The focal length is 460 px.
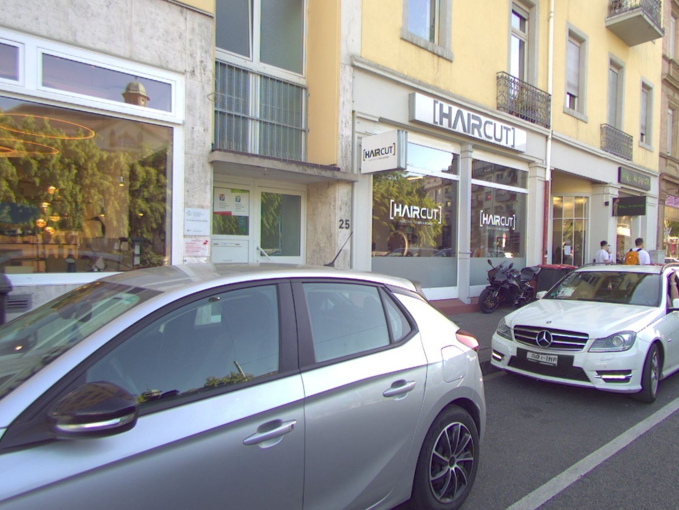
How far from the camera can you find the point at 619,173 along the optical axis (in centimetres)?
1498

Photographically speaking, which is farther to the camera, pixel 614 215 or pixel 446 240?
pixel 614 215

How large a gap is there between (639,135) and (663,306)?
13702 mm

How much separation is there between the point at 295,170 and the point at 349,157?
1130 millimetres

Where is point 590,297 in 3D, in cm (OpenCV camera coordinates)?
(319, 52, 571)

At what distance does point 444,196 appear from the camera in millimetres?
10059

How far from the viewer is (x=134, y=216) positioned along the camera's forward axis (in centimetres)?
817

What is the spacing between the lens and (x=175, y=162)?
6109 millimetres

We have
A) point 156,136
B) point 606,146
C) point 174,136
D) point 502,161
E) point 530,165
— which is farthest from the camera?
point 606,146

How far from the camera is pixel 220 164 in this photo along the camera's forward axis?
6.80 m

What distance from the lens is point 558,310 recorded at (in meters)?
5.30

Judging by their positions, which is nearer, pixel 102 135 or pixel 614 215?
pixel 102 135

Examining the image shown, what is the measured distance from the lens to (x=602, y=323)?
476cm

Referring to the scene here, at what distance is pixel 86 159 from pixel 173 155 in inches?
270

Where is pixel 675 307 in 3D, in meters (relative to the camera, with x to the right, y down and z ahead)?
(3.98, 0.60, 5.29)

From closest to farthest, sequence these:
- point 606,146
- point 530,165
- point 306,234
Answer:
point 306,234
point 530,165
point 606,146

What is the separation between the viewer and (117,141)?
915 centimetres

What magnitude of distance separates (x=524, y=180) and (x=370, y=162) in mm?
6080

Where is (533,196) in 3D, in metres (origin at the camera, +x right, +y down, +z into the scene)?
(5.10, -1.49, 11.87)

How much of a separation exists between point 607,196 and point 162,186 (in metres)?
13.9

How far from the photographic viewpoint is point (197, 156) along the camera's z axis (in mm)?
6230

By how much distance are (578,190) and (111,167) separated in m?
13.7

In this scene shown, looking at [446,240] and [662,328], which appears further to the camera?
[446,240]
